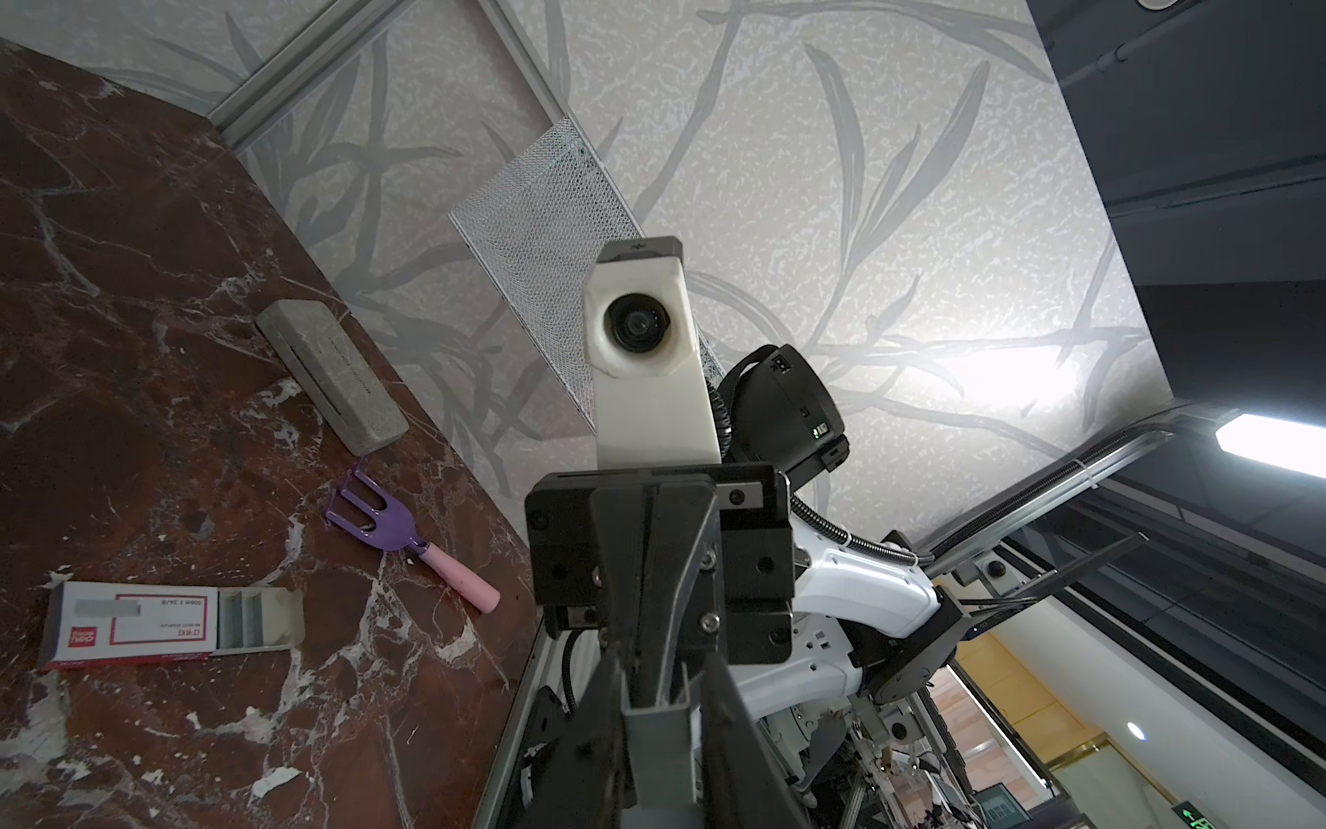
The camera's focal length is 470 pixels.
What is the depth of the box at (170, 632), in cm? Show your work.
Physical span ≈ 4.1 cm
Edge pixels: (167, 586), (172, 660)
Apparent span = √((172 - 167)² + (660 - 586)²) = 74 px
Distance = focal length · physical span / apparent span = 470 · 4.1 / 74 = 26.0 cm
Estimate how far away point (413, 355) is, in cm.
68.5
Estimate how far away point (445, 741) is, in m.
0.403
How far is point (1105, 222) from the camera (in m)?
0.668
